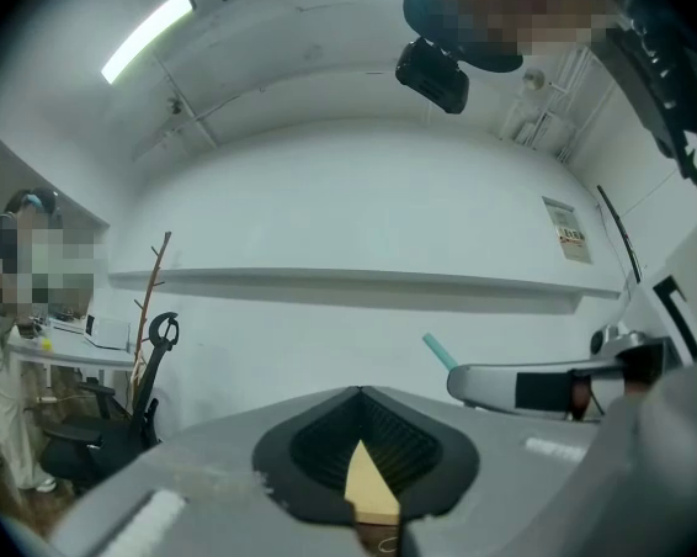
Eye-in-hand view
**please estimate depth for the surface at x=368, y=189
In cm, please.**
110.1

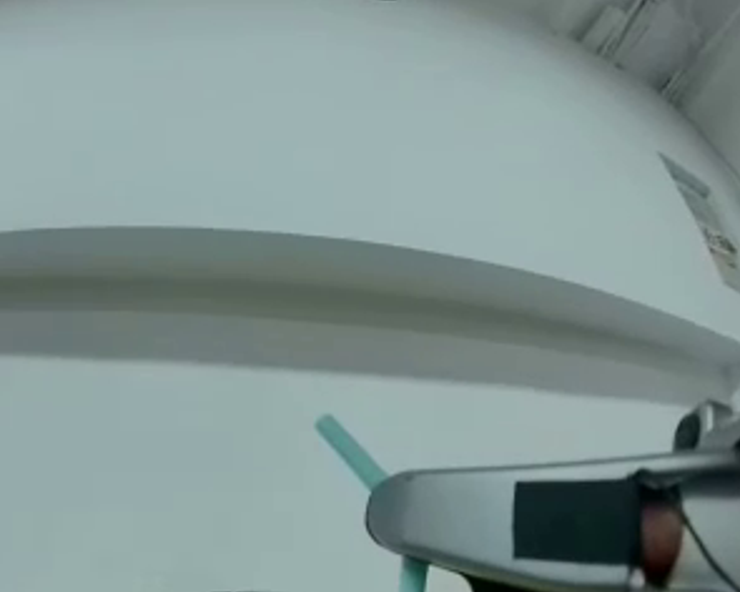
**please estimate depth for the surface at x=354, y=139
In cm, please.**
72.7

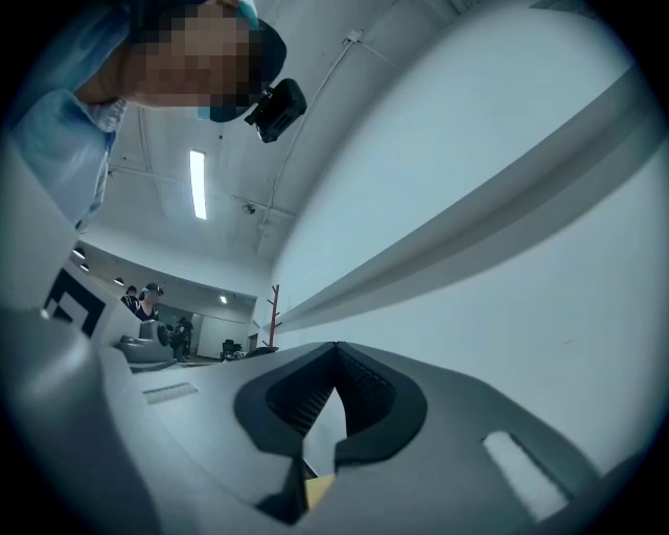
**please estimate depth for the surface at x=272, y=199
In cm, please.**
213.7

